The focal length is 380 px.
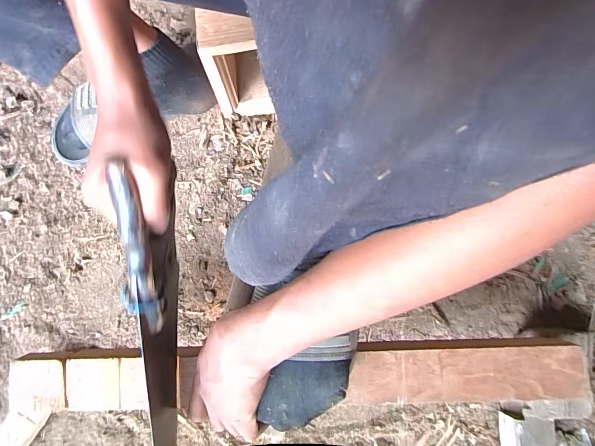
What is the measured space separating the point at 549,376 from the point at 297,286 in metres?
0.290

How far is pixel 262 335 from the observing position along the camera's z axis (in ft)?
0.874

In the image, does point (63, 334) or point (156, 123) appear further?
point (63, 334)

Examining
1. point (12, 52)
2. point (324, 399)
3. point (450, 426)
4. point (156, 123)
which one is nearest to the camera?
point (156, 123)

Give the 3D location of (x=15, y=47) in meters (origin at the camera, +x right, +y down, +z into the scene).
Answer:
(-0.293, -0.183, 0.365)

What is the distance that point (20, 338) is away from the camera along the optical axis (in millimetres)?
478

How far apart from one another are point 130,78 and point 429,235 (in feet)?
0.737

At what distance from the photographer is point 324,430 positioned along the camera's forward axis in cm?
47.1

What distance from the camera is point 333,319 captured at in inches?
9.44

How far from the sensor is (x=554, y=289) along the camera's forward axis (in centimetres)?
51.0

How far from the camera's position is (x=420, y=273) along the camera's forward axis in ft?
0.667

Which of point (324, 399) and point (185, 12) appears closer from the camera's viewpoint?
point (324, 399)

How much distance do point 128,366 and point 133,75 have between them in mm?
274

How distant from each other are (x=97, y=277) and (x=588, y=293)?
630 mm

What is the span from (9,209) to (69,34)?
29.4 centimetres

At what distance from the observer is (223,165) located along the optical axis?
52.2cm

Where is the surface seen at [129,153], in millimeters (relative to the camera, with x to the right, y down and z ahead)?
(-119, -49, 256)

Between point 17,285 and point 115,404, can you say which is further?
point 17,285

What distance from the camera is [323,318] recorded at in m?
0.242

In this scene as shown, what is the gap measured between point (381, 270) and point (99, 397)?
32.0 cm

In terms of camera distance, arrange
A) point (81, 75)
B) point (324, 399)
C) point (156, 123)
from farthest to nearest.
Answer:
point (81, 75) > point (324, 399) > point (156, 123)

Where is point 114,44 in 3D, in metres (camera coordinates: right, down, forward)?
(-0.128, -0.125, 0.253)

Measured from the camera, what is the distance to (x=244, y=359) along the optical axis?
0.913ft
